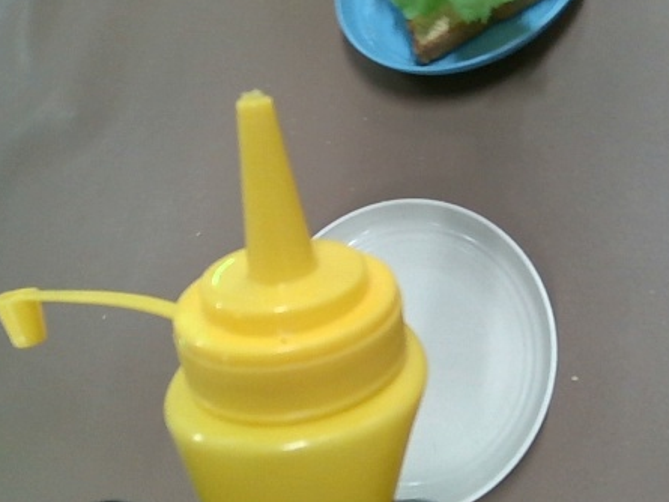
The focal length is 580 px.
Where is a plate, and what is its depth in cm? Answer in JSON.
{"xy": [474, 293], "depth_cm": 36.6}
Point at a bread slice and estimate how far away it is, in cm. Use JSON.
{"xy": [441, 32], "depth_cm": 41.0}
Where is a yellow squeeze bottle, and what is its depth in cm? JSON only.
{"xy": [296, 385], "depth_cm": 8.7}
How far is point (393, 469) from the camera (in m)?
0.101
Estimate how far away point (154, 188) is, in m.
0.513
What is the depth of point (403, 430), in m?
0.101
